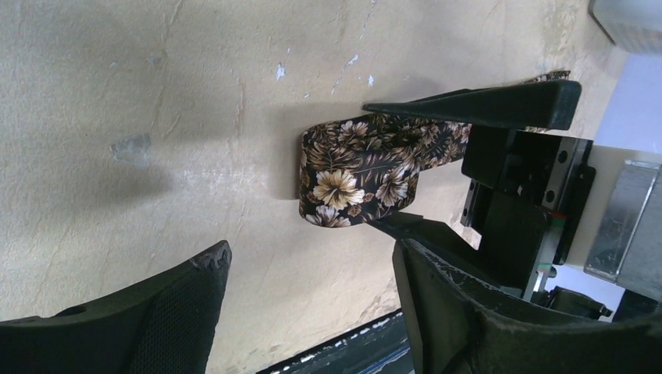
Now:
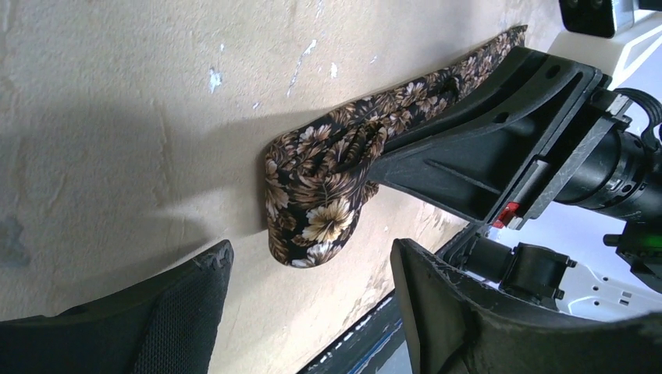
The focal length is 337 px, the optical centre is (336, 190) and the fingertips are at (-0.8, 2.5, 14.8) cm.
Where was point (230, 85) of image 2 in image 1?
[290, 77]
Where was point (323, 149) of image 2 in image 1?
[358, 141]
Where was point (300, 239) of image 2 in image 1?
[312, 196]
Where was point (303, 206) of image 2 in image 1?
[314, 167]
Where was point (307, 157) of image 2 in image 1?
[346, 143]
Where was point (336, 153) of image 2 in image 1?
[366, 144]
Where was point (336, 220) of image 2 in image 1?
[340, 190]
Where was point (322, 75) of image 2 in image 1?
[361, 83]
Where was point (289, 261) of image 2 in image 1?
[304, 214]
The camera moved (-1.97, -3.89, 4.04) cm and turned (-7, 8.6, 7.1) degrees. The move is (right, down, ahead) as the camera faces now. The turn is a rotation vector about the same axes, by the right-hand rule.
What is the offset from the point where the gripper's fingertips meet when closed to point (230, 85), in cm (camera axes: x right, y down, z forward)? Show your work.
In image 1: (290, 77)
Lens distortion: small
Without the rotation = (290, 77) rotated by (7, -8.6, -7.1) degrees = (216, 34)
Parallax in y = 34 − 85 = -51 px
Pixels from centre = 34 − 190 = -156 px
Depth = (focal length × move down − pixels from centre × move ahead) ÷ parallax = (337 × (-3.89) − (-156) × 4.04) ÷ (-51) = (-1310.93 − (-630.24)) ÷ (-51) = -680.69 ÷ (-51) = 13.3 cm
Right of the camera = (x − centre x) × depth ÷ focal length = (230 − 336) × 13.3 ÷ 337 = -4.2 cm
Down from the camera = (y − centre y) × depth ÷ focal length = (85 − 190) × 13.3 ÷ 337 = -4.1 cm
From the fingertips = (right, down, depth) − fingertips = (-4.2, -4.1, 13.3) − (-0.8, 2.5, 14.8) = (-3.4, -6.6, -1.5) cm
Would the fingertips close on that exact spot? no
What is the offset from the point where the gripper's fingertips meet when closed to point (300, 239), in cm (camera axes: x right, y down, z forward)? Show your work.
In image 1: (312, 196)
Lens distortion: small
Without the rotation = (312, 196) rotated by (7, -8.6, -7.1) degrees = (258, 161)
Parallax in y = 161 − 239 = -78 px
Pixels from centre = 161 − 190 = -29 px
Depth = (focal length × move down − pixels from centre × move ahead) ÷ parallax = (337 × (-3.89) − (-29) × 4.04) ÷ (-78) = (-1310.93 − (-117.16)) ÷ (-78) = -1193.77 ÷ (-78) = 15.3 cm
Right of the camera = (x − centre x) × depth ÷ focal length = (300 − 336) × 15.3 ÷ 337 = -1.6 cm
Down from the camera = (y − centre y) × depth ÷ focal length = (239 − 190) × 15.3 ÷ 337 = 2.2 cm
From the fingertips = (right, down, depth) − fingertips = (-1.6, 2.2, 15.3) − (-0.8, 2.5, 14.8) = (-0.8, -0.3, 0.5) cm
Would the fingertips close on that exact spot? maybe
